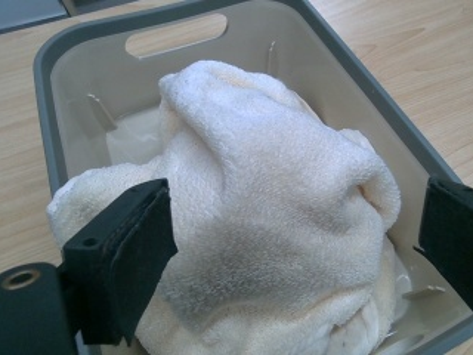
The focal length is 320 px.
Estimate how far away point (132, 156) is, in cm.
27.1
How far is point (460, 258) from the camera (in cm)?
8.1
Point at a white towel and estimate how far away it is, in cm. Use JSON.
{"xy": [283, 188], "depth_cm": 12.9}
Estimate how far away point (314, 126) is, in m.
0.145
